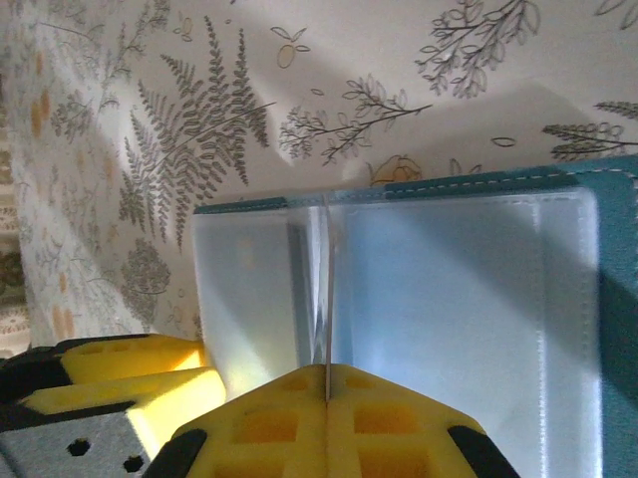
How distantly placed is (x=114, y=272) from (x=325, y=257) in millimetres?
207

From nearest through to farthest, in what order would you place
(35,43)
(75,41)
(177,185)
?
1. (177,185)
2. (75,41)
3. (35,43)

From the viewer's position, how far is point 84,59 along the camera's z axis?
0.896 feet

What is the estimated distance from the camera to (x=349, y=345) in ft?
0.39

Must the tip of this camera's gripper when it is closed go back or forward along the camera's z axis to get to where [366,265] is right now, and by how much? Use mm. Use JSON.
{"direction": "forward", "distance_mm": 18}

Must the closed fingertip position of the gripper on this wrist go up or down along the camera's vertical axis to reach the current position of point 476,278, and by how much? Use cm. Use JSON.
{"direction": "up", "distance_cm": 2.6}

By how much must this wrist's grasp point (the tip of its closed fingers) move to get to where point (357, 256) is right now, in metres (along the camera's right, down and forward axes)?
(0.009, -0.030, 0.020)

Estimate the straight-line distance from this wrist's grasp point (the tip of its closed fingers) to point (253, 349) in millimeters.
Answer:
62

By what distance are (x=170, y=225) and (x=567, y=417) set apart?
0.616 feet

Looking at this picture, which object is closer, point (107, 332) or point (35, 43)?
point (107, 332)

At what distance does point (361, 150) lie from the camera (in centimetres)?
11.9

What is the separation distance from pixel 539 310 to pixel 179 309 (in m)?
0.18

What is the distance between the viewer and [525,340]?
84 mm

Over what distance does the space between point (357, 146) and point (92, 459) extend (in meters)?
0.13

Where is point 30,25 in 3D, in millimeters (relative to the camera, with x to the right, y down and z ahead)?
(-273, -200, 361)

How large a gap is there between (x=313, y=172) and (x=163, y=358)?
0.359ft

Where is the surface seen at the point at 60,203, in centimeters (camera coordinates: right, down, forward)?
(-23.5, -3.1, 34.5)

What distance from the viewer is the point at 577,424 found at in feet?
0.26

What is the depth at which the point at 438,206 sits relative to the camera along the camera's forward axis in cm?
9.5

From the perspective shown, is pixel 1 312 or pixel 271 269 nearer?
pixel 271 269

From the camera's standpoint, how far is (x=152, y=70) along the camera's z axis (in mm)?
206

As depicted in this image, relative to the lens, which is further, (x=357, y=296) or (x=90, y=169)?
(x=90, y=169)

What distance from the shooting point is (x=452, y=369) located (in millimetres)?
96

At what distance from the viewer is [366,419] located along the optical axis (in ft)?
0.23

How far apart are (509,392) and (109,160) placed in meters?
0.27

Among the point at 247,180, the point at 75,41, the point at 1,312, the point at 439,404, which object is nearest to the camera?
the point at 439,404

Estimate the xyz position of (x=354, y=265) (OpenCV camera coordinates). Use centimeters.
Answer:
(0.9, 0.8, 11.4)
